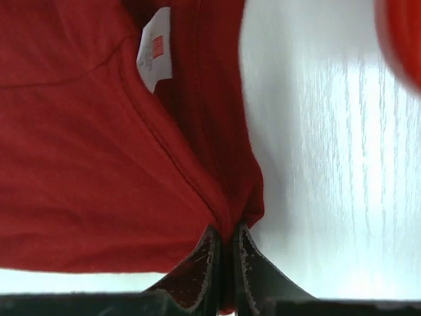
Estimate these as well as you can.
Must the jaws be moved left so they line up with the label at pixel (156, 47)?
Yes.
